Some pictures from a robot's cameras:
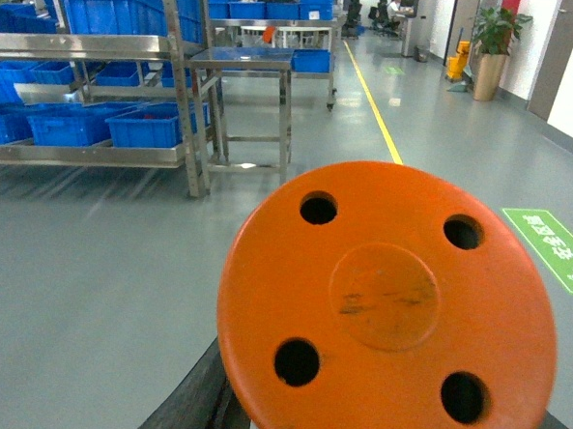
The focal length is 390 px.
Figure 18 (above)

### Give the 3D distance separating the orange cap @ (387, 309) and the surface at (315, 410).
About 2.4 cm.

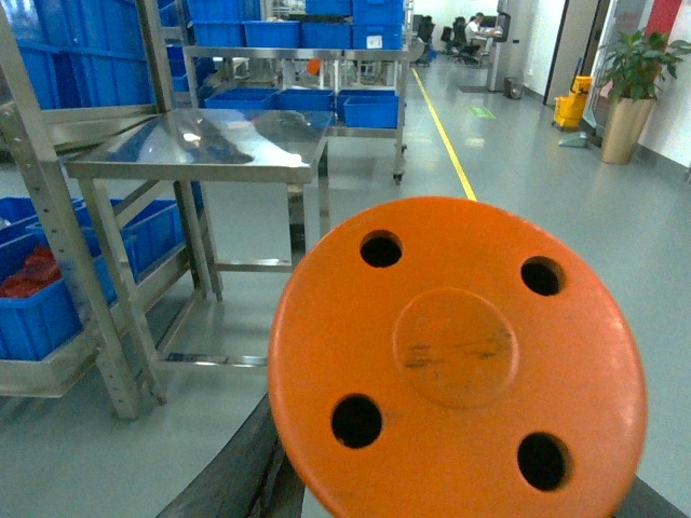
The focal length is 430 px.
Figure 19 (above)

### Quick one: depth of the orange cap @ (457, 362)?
About 7.7 cm.

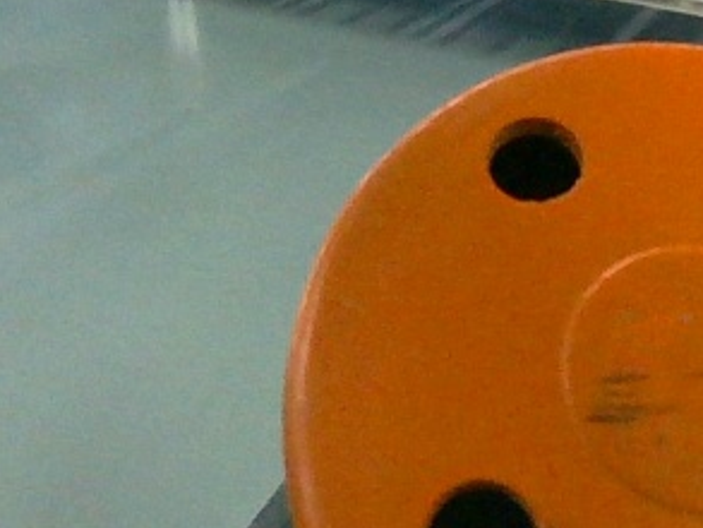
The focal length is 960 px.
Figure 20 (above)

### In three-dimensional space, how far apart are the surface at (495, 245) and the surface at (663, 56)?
About 2.5 cm.

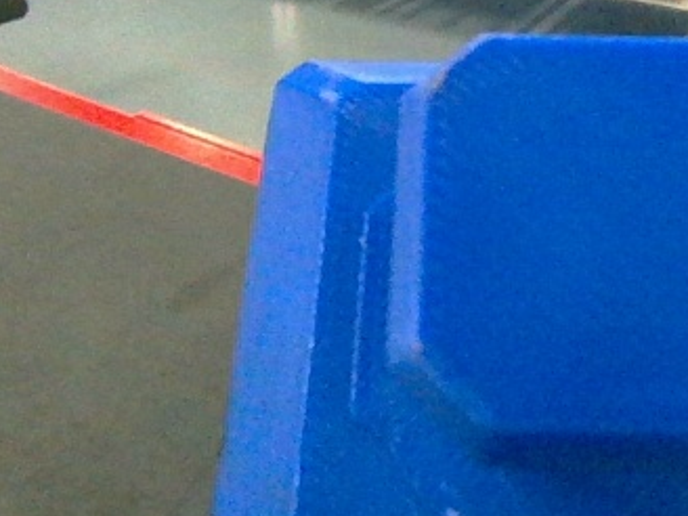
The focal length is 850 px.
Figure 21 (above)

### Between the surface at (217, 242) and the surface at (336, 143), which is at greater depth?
The surface at (217, 242).

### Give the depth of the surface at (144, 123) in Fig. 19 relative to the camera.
About 126.7 cm.

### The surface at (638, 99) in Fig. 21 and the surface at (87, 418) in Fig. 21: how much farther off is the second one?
About 33.7 cm.

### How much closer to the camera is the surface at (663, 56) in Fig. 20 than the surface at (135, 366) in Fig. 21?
33.6 cm.

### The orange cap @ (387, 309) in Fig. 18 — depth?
About 7.8 cm.

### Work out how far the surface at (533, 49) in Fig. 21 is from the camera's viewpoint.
About 6.1 cm.

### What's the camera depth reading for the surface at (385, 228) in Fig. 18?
About 8.6 cm.

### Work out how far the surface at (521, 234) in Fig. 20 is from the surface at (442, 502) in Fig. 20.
About 2.4 cm.

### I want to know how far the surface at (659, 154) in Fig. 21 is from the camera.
About 5.9 cm.

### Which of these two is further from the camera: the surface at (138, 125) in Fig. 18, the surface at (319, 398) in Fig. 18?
The surface at (138, 125) in Fig. 18.

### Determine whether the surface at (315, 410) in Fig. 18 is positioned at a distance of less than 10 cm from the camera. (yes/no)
Yes.

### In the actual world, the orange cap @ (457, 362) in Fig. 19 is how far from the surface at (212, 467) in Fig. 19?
About 4.9 cm.

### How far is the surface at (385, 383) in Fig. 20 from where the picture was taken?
About 8.1 cm.

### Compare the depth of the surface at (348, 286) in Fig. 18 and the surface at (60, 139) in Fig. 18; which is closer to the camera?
The surface at (348, 286) in Fig. 18.

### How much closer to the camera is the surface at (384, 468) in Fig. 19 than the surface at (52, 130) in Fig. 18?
207.2 cm.

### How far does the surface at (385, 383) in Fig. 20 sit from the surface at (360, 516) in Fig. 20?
About 1.1 cm.

